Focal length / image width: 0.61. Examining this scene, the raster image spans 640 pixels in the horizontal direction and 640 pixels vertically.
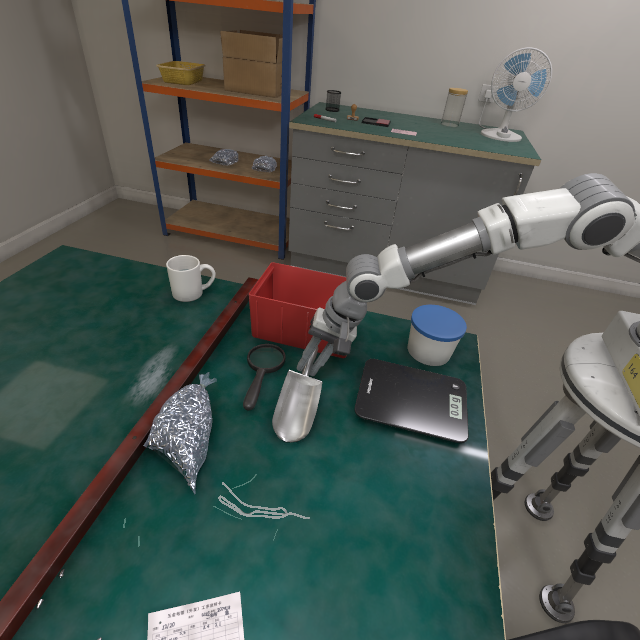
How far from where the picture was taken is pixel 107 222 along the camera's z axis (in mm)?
2929

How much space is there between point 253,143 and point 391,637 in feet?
9.239

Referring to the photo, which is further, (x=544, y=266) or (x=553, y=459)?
(x=544, y=266)

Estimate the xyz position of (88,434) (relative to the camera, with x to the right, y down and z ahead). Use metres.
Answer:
(-0.411, 0.203, 0.710)

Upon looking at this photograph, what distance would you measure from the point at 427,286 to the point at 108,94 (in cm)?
256.7

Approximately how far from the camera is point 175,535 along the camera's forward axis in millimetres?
591

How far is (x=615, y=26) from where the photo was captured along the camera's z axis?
1967 mm

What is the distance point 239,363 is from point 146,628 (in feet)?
1.564

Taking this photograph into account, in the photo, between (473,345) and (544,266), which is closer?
(473,345)

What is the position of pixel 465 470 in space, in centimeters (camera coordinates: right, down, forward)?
(26.0, 26.9, 71.6)

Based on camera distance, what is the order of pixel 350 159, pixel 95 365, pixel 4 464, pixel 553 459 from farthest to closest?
pixel 350 159
pixel 553 459
pixel 95 365
pixel 4 464

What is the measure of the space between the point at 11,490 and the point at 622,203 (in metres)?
0.985

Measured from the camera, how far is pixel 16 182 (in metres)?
2.419

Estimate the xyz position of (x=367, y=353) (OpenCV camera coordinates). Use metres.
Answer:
(0.111, 0.078, 0.937)

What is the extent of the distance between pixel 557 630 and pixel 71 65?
3537mm

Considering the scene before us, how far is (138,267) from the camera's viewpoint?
114.2 cm

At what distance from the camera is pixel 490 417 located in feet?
5.856

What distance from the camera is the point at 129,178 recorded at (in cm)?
316.1

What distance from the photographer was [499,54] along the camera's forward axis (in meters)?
2.141

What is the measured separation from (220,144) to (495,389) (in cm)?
237.2

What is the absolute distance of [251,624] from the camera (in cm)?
51.5

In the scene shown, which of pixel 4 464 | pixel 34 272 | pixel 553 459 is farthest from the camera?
pixel 553 459

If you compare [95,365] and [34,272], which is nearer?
[95,365]
